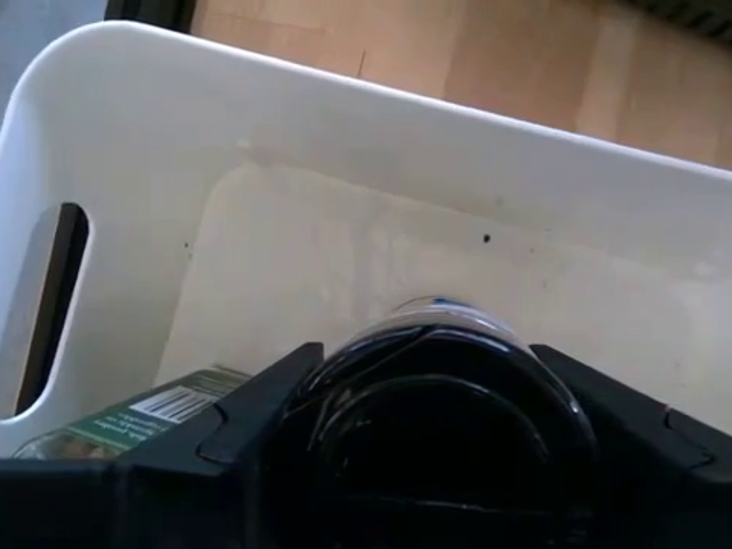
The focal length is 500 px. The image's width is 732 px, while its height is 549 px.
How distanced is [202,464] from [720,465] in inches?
2.41

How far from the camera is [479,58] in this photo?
17.1 centimetres

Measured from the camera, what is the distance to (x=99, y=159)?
123mm

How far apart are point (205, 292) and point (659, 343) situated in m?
0.16

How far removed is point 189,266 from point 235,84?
0.293ft

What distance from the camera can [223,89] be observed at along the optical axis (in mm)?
112

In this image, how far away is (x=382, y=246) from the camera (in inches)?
6.79

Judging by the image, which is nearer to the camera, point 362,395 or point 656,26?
point 362,395

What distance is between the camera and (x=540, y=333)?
0.17 m

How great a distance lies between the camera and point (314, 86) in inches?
3.97

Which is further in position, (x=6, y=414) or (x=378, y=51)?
(x=378, y=51)

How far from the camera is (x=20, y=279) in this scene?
116mm

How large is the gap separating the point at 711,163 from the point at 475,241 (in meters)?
0.08

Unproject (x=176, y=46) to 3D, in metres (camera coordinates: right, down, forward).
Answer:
(-0.039, -0.047, 0.102)

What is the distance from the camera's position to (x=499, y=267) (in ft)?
0.55

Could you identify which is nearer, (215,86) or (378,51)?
(215,86)

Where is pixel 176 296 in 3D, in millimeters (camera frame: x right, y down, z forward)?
(-68, 8, 178)

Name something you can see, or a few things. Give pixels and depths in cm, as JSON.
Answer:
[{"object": "green-labelled jar", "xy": [128, 420], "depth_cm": 11.7}]
